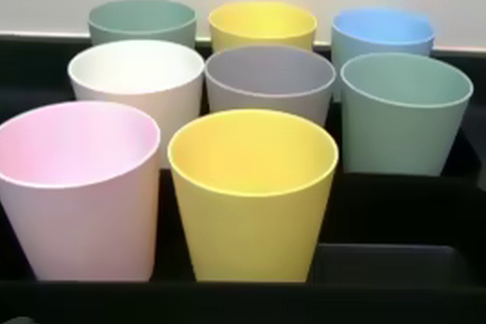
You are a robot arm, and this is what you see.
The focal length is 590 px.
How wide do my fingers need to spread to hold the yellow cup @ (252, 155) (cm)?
around 6.4 cm

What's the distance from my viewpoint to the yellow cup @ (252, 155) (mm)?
around 294 mm

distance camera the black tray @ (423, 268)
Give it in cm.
around 34.0 cm

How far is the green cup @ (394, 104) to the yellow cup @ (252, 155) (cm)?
around 8.7 cm

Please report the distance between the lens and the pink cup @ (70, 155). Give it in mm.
around 290 mm

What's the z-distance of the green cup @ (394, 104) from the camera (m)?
around 0.326 m

